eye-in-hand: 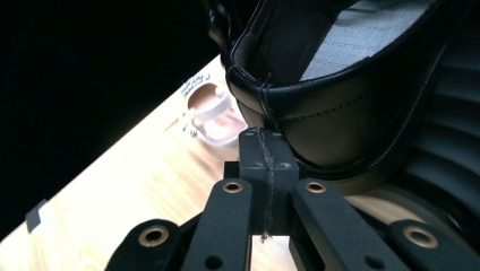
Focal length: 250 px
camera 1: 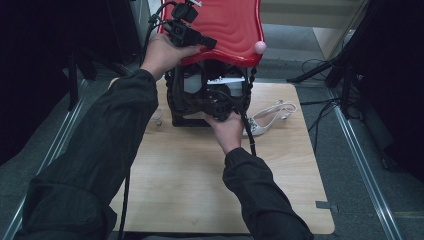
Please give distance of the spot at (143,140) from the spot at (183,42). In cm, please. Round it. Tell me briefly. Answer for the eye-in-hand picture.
I get 77 centimetres.
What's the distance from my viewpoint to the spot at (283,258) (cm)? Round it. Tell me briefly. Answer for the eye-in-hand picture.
24 centimetres from the camera.
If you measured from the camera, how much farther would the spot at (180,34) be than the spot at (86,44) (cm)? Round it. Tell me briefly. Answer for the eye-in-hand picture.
Around 20 centimetres deeper.
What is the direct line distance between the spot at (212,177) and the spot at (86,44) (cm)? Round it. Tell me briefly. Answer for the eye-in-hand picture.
Estimated: 81 centimetres.
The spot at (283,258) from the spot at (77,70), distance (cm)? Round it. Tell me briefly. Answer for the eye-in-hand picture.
Just about 95 centimetres.
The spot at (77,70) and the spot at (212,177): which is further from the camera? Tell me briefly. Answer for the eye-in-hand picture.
the spot at (77,70)
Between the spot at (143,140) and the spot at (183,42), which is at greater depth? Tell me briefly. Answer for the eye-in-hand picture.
I think the spot at (183,42).
